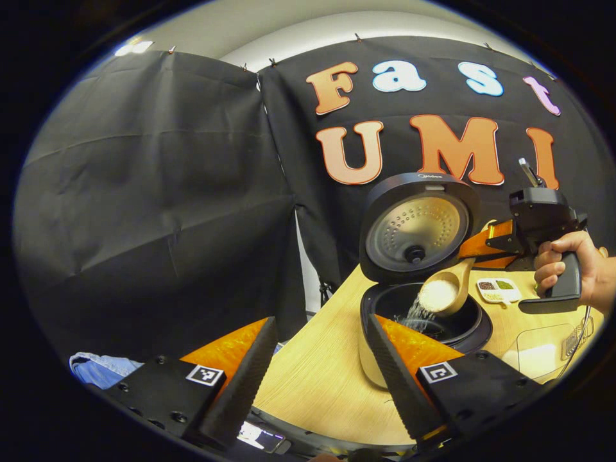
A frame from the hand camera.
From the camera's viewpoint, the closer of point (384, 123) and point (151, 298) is point (151, 298).
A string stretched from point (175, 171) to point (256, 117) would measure 63.0 cm.
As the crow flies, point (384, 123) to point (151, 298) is 110.2 cm.
